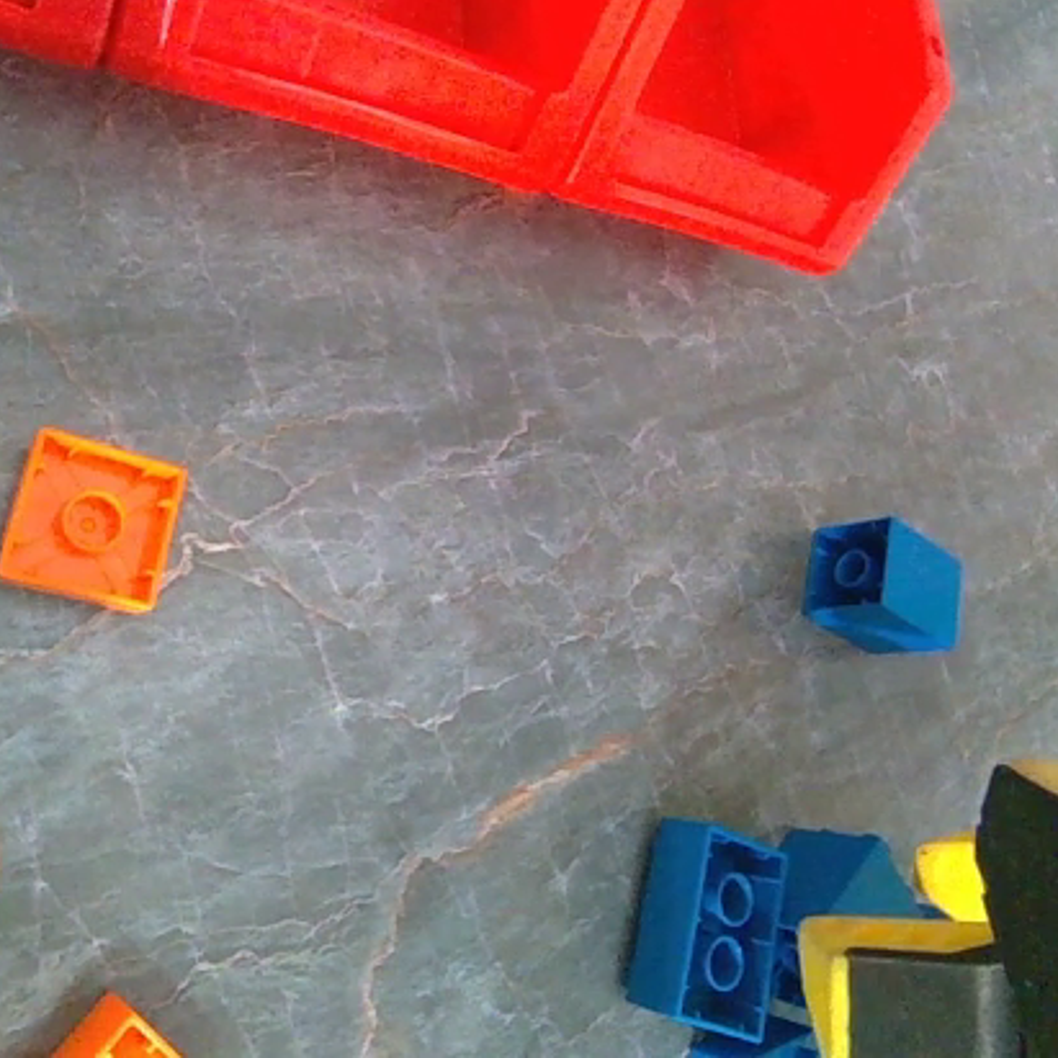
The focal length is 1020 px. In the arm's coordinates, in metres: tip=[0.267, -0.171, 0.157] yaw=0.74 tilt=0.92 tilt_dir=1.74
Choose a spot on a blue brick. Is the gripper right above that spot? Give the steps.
Blue brick: at (881, 585)
Spot straight below the gripper: (80, 776)
Error right in the image ≈ 0.231 m
Error up in the image ≈ 0.053 m
Image right, in the arm's axes = (cos(yaw), sin(yaw)) = (cos(0.74), sin(0.74)) = (0.738, 0.674)
Image up, in the arm's axes = (-sin(yaw), cos(yaw)) = (-0.674, 0.738)
Move = error right * image right + error up * image up = 0.231 * (0.738, 0.674) + 0.053 * (-0.674, 0.738) = (0.135, 0.195) m
New position = tip + move = (0.267, -0.171) + (0.135, 0.195) = (0.402, 0.024) m
Distance to move = sqrt(0.135^2 + 0.195^2) = 0.237 m
Lined up (within 0.02 m)? 0.237 >= 0.02, so no
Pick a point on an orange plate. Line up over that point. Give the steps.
Orange plate: at (91, 518)
Spot straight below the gripper: (80, 776)
Error right in the image ≈ -0.005 m
Error up in the image ≈ 0.053 m
Image right, in the arm's axes = (cos(yaw), sin(yaw)) = (cos(0.74), sin(0.74)) = (0.738, 0.674)
Image up, in the arm's axes = (-sin(yaw), cos(yaw)) = (-0.674, 0.738)
Move = error right * image right + error up * image up = -0.005 * (0.738, 0.674) + 0.053 * (-0.674, 0.738) = (-0.039, 0.036) m
New position = tip + move = (0.267, -0.171) + (-0.039, 0.036) = (0.228, -0.135) m
Distance to move = sqrt((-0.039)^2 + 0.036^2) = 0.053 m
Lined up before moving (within 0.02 m)? 0.053 >= 0.02, so no
